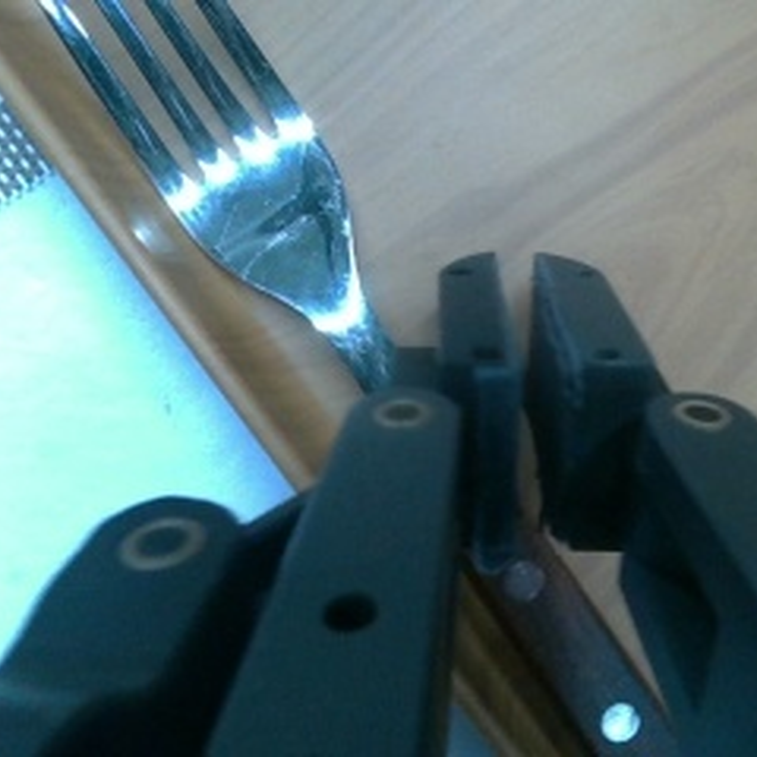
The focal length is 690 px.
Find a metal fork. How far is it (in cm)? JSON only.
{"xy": [260, 209], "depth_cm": 10.3}
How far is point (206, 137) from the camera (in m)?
0.10
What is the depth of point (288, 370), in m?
0.10
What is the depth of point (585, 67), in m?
0.11
